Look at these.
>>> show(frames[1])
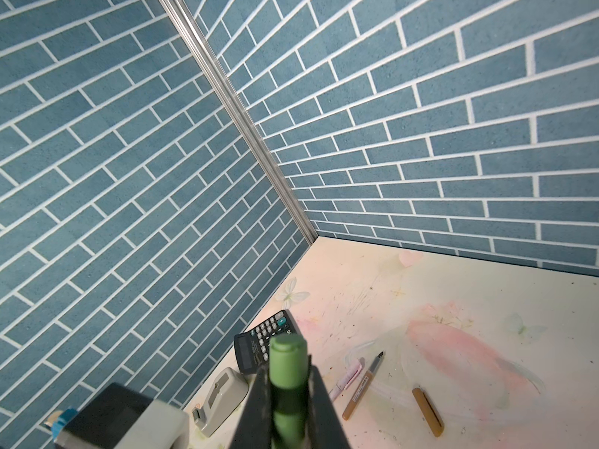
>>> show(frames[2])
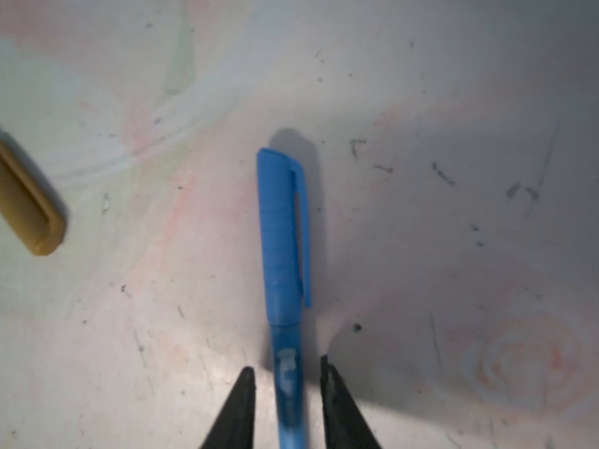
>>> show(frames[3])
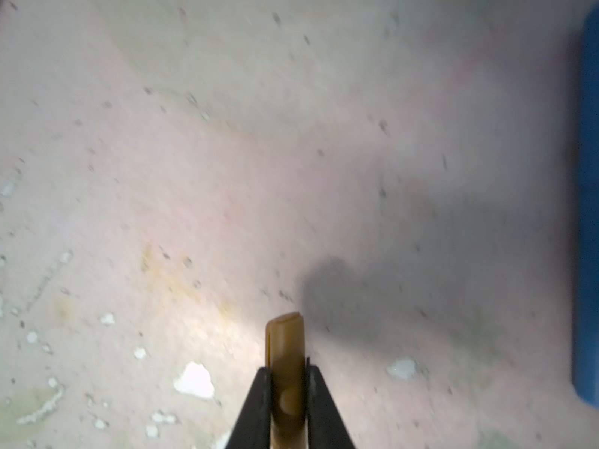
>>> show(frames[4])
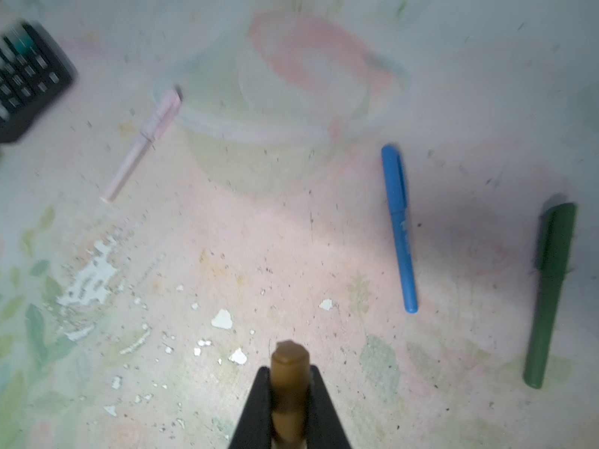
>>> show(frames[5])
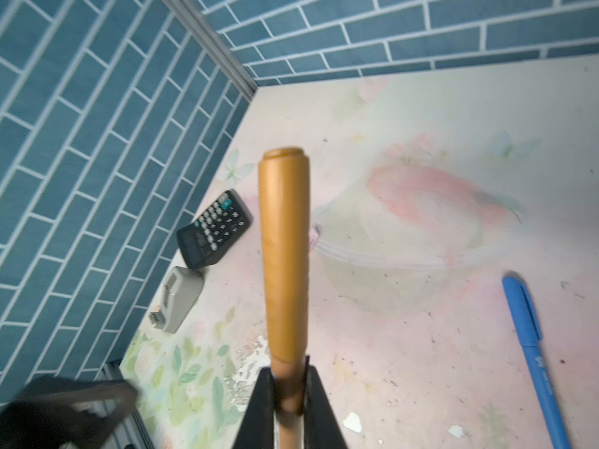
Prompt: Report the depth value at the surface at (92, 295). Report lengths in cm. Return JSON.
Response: {"value_cm": 51.4}

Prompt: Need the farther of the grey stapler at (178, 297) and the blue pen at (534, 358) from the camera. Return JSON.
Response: {"value": "grey stapler"}

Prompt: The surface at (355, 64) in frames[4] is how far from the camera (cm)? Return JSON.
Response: {"value_cm": 26.3}

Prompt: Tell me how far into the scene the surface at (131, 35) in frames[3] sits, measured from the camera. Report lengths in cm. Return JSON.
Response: {"value_cm": 11.4}

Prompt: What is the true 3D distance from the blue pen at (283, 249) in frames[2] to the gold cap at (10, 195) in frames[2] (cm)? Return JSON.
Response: {"value_cm": 12.1}

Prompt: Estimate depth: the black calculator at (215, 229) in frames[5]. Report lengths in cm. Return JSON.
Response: {"value_cm": 49.8}

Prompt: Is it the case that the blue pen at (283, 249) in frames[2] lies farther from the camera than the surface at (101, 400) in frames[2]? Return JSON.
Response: {"value": false}

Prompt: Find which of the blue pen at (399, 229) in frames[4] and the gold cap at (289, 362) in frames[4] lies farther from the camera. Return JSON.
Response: {"value": "blue pen"}

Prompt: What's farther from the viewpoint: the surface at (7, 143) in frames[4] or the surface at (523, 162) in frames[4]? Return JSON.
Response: {"value": "surface at (7, 143) in frames[4]"}

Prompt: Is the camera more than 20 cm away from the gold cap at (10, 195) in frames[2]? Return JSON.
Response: {"value": false}

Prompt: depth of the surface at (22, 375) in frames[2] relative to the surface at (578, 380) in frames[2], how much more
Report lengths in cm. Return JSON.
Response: {"value_cm": 2.9}

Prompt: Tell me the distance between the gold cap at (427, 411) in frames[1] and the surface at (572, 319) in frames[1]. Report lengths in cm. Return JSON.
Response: {"value_cm": 23.8}

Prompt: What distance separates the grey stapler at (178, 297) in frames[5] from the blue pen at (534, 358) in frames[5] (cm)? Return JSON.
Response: {"value_cm": 49.1}

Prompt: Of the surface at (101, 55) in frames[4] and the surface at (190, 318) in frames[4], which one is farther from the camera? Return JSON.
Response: {"value": "surface at (101, 55) in frames[4]"}

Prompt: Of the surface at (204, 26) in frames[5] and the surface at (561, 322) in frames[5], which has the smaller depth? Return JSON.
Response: {"value": "surface at (561, 322) in frames[5]"}

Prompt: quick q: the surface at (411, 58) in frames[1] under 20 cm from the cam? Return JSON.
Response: {"value": false}

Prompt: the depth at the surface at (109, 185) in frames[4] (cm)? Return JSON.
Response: {"value_cm": 27.2}

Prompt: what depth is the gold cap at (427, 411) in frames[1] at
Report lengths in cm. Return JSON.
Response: {"value_cm": 36.0}

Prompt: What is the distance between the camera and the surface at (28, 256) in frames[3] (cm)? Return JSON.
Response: {"value_cm": 12.4}

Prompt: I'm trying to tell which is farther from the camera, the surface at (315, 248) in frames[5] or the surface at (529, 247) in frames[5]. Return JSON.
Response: {"value": "surface at (315, 248) in frames[5]"}

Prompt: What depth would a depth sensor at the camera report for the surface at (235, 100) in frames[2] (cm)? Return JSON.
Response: {"value_cm": 9.9}

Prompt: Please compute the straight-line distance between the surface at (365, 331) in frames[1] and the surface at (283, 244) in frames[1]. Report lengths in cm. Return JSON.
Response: {"value_cm": 39.0}

